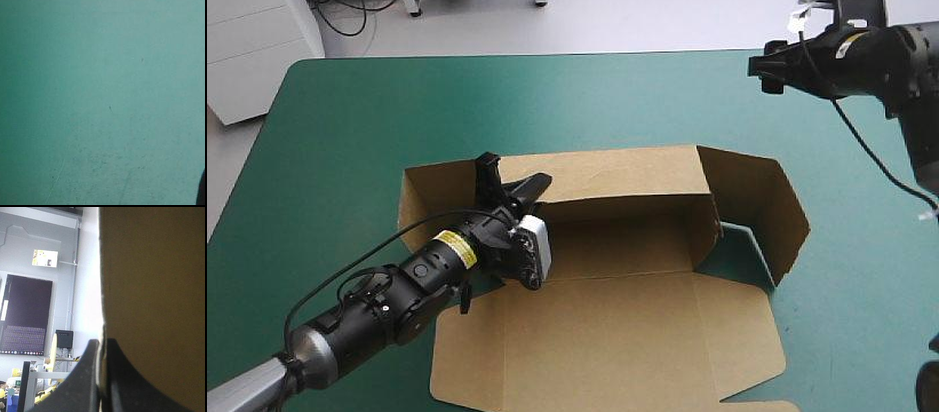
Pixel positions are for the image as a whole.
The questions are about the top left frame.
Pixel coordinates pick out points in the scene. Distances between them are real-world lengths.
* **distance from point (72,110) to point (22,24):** 172 mm.
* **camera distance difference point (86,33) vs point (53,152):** 78 mm.
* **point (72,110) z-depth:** 445 mm.
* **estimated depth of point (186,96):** 446 mm.
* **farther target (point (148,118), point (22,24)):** Point (22,24).
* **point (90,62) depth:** 477 mm.
